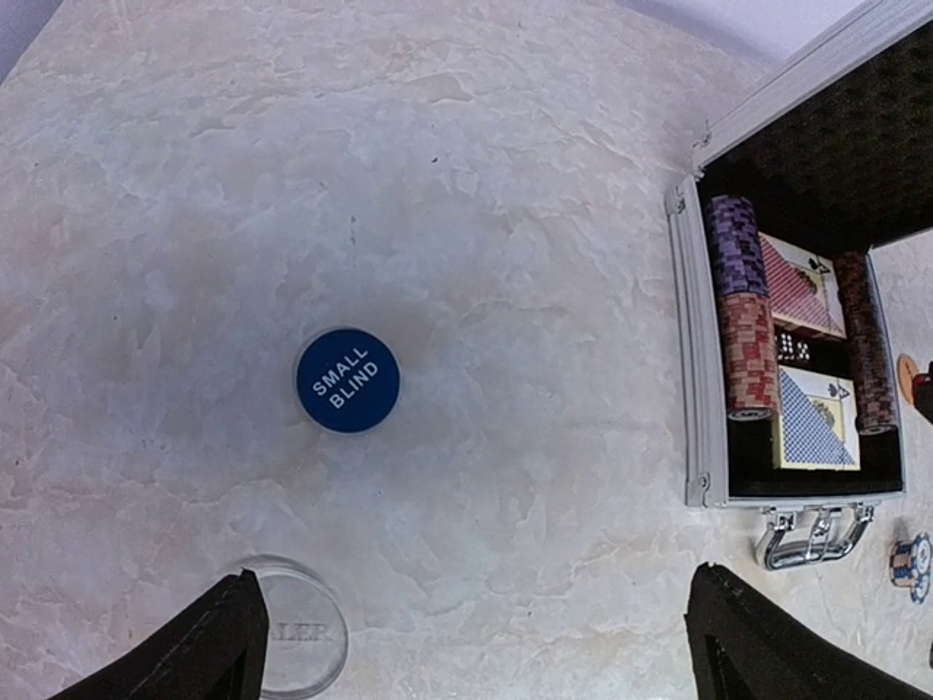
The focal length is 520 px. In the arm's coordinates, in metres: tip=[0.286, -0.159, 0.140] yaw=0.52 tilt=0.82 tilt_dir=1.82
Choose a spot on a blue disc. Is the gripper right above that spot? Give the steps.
Blue disc: pixel (347, 379)
Going straight down, the gripper lands at: (390, 559)
Error right in the image ~ -0.021 m
Error up in the image ~ 0.081 m
Image right, in the arm's axes = (cos(yaw), sin(yaw)) = (cos(0.52), sin(0.52)) = (0.868, 0.497)
Image up, in the arm's axes = (-sin(yaw), cos(yaw)) = (-0.497, 0.868)
Move = error right * image right + error up * image up = -0.021 * (0.868, 0.497) + 0.081 * (-0.497, 0.868) = (-0.058, 0.060) m
New position = tip + move = (0.286, -0.159) + (-0.058, 0.060) = (0.228, -0.099) m
Distance to move = sqrt((-0.058)**2 + 0.060**2) = 0.083 m
Lined up (within 0.02 m)? 0.083 >= 0.02, so no
